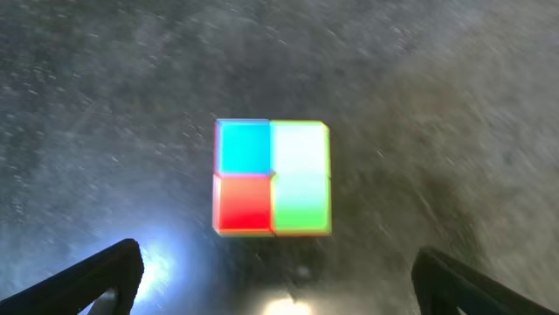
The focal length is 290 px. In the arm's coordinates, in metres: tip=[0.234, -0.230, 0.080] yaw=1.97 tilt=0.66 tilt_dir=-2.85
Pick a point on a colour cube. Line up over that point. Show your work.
Colour cube: pixel (272, 152)
Spot straight below the gripper: (268, 237)
Offset right in the image ≈ -0.001 m
Offset up in the image ≈ 0.043 m
Image right, in the arm's axes = (cos(yaw), sin(yaw)) = (cos(1.97), sin(1.97)) = (-0.389, 0.921)
Image up, in the arm's axes = (-sin(yaw), cos(yaw)) = (-0.921, -0.389)
Move = offset right · image right + offset up · image up = -0.001 · (-0.389, 0.921) + 0.043 · (-0.921, -0.389) = (-0.039, -0.018) m
Target = tip + move = (0.234, -0.230) + (-0.039, -0.018) = (0.195, -0.248) m
Distance to move = √((-0.039)² + (-0.018)²) = 0.043 m
Lined up before moving (within 0.02 m)? 0.043 ≥ 0.02, so no
